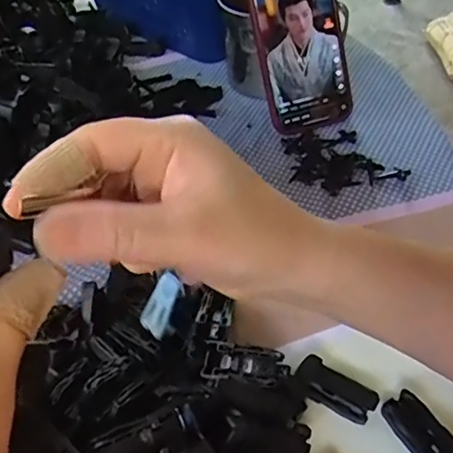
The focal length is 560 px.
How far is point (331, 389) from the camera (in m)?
0.308
